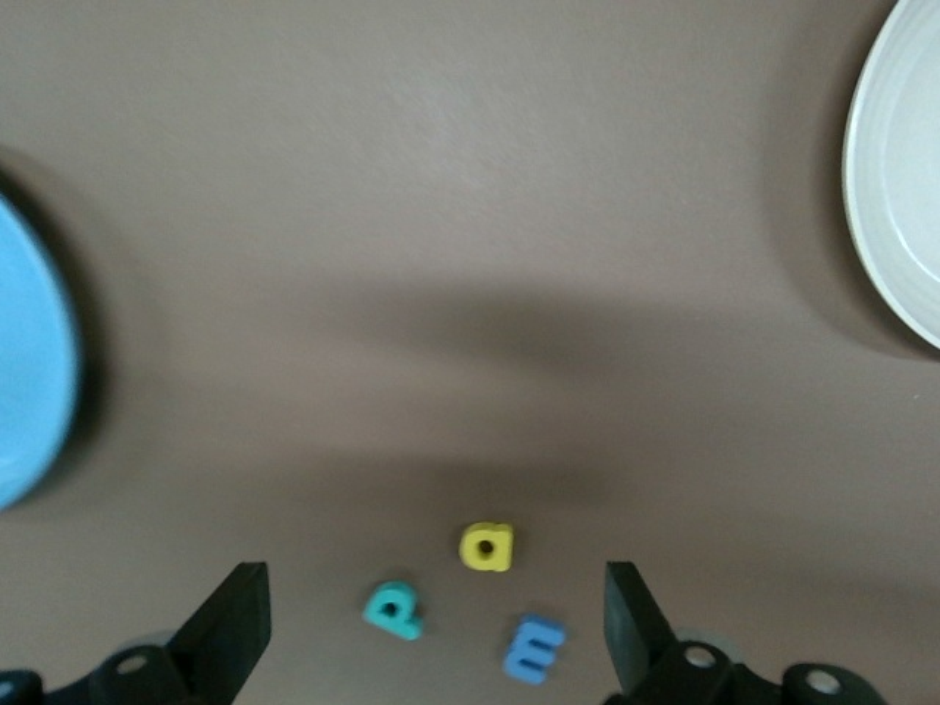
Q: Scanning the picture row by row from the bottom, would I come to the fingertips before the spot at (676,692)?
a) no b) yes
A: a) no
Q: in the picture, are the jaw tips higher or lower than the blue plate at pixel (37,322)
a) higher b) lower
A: b) lower
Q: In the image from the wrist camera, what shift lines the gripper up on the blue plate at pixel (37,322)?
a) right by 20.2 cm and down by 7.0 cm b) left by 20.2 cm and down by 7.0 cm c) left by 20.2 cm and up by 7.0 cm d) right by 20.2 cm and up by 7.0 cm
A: c) left by 20.2 cm and up by 7.0 cm
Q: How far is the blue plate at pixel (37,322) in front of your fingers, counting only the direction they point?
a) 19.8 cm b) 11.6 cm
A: b) 11.6 cm
